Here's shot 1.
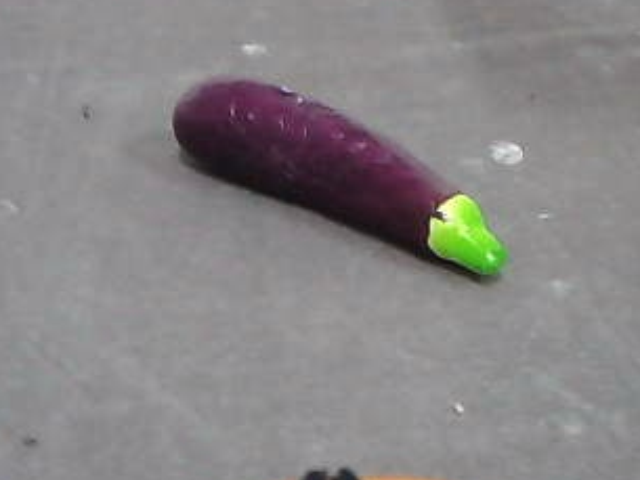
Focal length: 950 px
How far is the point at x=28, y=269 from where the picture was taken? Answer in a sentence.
It's about 14.5 inches away.
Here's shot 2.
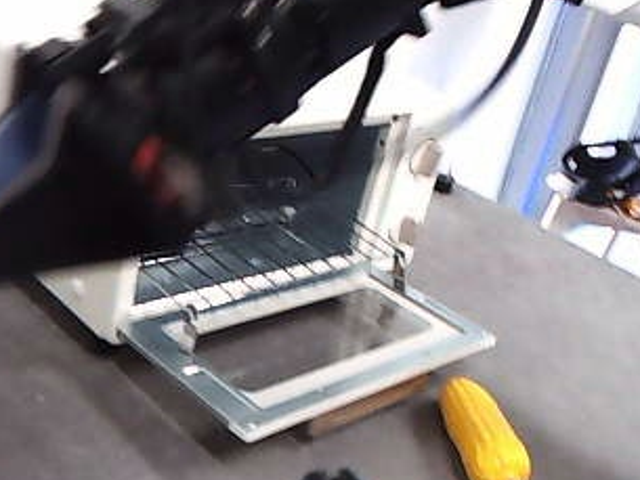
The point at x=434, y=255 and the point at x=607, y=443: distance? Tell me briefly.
12.6 inches or so.
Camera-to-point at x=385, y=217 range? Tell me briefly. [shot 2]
Looks like 35.4 inches.
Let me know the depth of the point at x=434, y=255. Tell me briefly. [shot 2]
Looks like 41.5 inches.
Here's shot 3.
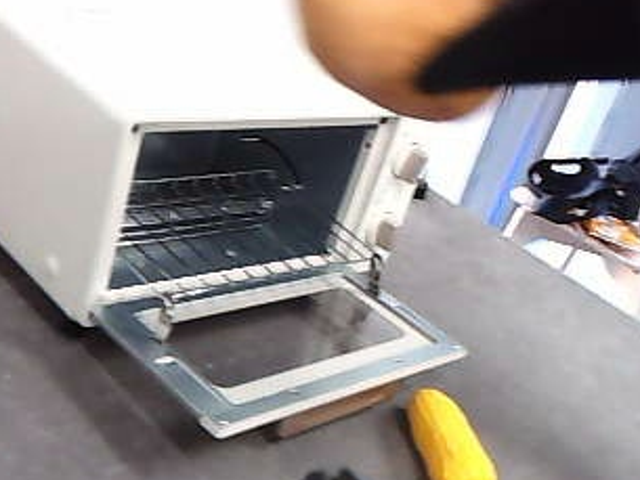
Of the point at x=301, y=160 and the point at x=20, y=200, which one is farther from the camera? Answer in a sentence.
The point at x=301, y=160 is more distant.
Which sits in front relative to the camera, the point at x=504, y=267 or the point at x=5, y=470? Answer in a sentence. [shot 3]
I'd say the point at x=5, y=470.
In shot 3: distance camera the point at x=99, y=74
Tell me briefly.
Somewhere near 26.8 inches.
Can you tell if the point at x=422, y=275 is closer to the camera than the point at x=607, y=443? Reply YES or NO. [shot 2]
NO
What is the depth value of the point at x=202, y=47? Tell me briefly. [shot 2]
Roughly 13.8 inches from the viewpoint.
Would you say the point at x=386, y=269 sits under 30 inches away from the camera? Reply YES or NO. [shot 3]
NO
